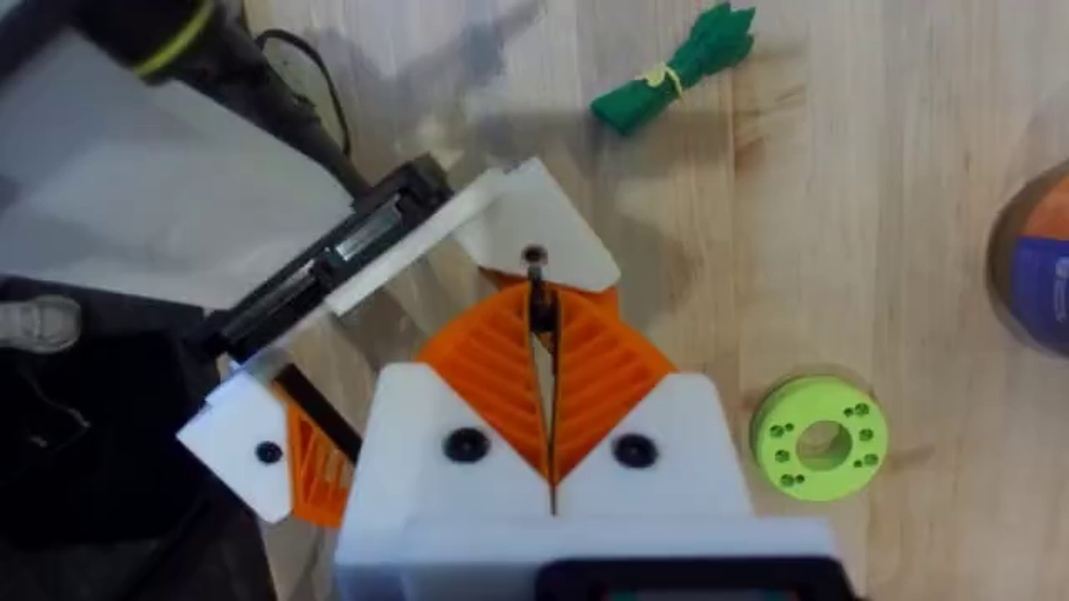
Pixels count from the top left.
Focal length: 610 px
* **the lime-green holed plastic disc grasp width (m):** 0.091
